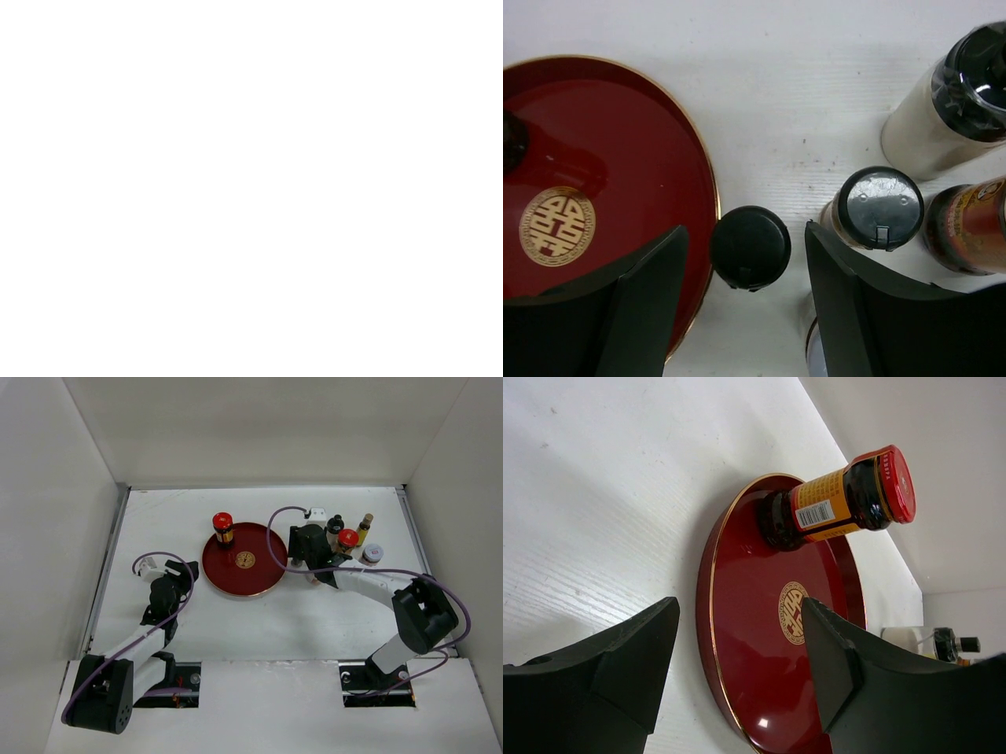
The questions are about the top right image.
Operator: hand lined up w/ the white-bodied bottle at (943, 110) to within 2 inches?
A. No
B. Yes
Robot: A
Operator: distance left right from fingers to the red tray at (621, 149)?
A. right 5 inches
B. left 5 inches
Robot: B
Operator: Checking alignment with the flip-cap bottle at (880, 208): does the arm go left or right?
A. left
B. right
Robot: B
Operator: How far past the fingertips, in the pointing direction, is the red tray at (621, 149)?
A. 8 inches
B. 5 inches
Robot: B
